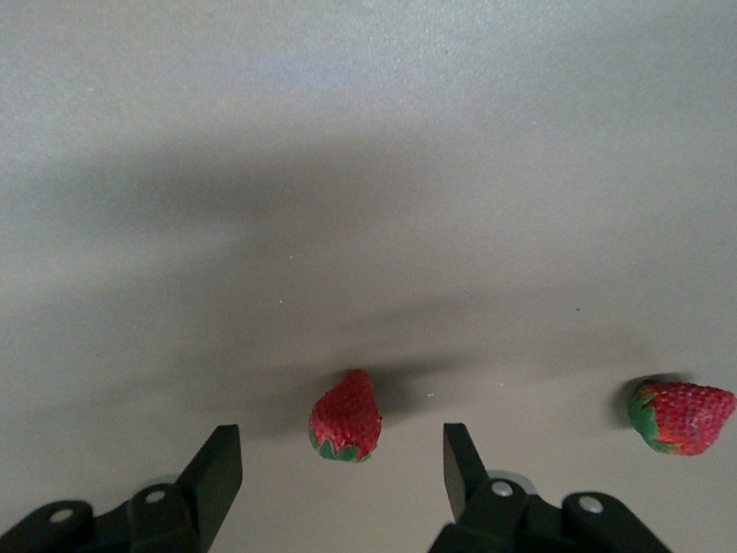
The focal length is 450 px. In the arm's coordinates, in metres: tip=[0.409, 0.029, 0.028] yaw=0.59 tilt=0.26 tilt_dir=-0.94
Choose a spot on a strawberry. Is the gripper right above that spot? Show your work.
Strawberry: pixel (343, 419)
Spot straight below the gripper: (343, 416)
Offset right in the image ≈ 0.000 m
Offset up in the image ≈ -0.001 m
Image right, in the arm's axes = (cos(yaw), sin(yaw)) = (cos(0.59), sin(0.59)) = (0.831, 0.556)
Image up, in the arm's axes = (-sin(yaw), cos(yaw)) = (-0.556, 0.831)
Move = offset right × image right + offset up × image up = 0.000 × (0.831, 0.556) + (-0.001) × (-0.556, 0.831) = (0.001, -0.001) m
New position = tip + move = (0.409, 0.029) + (0.001, -0.001) = (0.410, 0.028) m
Length of the move = √(0.001² + (-0.001)²) = 0.001 m
Lined up (within 0.02 m)? 0.001 < 0.02, so yes
